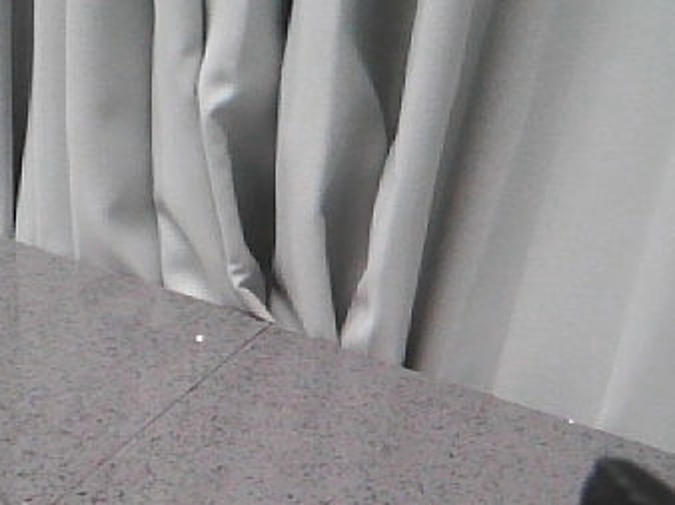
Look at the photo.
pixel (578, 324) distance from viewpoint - 56.0 centimetres
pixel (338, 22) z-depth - 51.4 centimetres
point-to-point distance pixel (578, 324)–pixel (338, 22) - 21.4 centimetres
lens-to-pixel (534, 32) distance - 54.3 centimetres
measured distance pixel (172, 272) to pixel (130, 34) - 15.3 centimetres
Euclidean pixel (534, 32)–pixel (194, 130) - 19.8 centimetres
